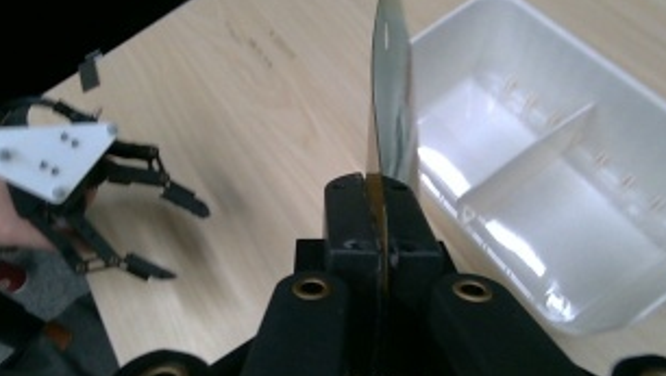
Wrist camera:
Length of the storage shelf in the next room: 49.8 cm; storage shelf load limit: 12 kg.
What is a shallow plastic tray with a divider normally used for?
Sorting and holding small items.

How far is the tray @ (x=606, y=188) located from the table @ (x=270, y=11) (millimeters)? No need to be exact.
377 millimetres

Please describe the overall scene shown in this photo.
A black gripper holds a thin, shiny, upright item above a light wood-coloured surface. A white compartmented container stands on the right, and a dark mechanical hand with a pale plate is on the left. Part of the floor is visible in the lower left corner.

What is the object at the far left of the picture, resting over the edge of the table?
It is a black mechanical hand with jointed fingers and a white plate on top.

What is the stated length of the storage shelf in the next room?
49.8 cm

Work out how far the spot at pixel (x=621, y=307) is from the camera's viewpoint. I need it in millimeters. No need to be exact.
309 millimetres

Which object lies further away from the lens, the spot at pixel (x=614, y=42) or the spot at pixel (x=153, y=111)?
The spot at pixel (x=153, y=111)

